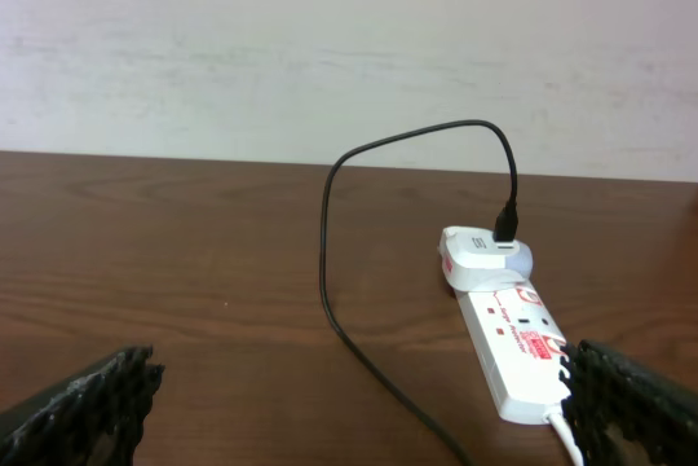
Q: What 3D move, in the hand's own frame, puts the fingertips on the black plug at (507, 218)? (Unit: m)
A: 0.129 meters to the right / 0.064 meters down / 0.252 meters forward
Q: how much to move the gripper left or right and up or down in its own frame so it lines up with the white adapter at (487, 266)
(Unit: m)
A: 0.109 meters to the right / 0.093 meters down
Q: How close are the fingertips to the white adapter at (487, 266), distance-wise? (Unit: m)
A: ~0.265 meters
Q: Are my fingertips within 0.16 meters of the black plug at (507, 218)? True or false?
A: false
